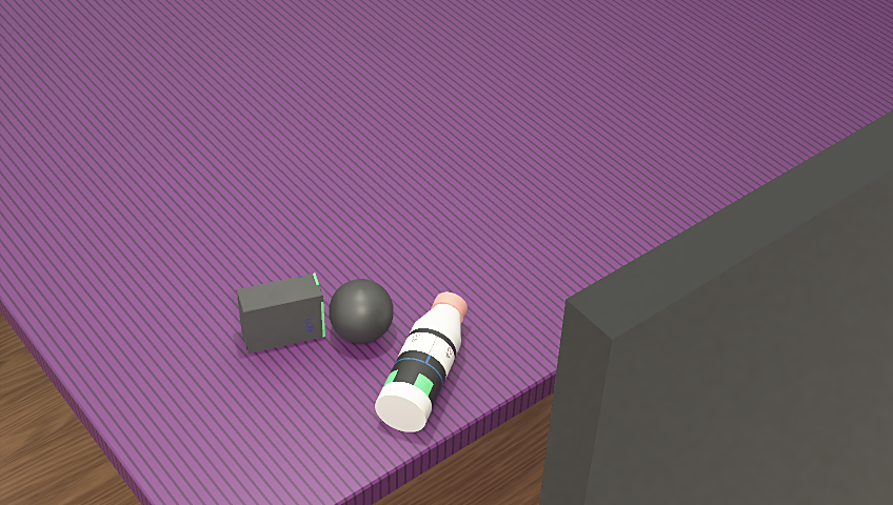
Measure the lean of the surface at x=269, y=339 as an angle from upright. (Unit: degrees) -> 0°
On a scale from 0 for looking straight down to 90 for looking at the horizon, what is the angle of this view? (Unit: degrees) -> 46°
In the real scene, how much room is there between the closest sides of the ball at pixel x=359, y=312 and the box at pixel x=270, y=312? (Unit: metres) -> 0.004 m
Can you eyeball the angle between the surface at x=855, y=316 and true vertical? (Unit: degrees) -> 0°
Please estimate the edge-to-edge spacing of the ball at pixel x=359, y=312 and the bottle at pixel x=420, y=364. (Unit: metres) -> 0.019 m
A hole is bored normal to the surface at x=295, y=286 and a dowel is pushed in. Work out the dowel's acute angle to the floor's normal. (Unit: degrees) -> 0°
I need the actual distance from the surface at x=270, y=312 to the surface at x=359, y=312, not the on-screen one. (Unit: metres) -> 0.076 m
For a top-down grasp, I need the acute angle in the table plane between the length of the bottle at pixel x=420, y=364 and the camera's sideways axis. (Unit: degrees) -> 71°
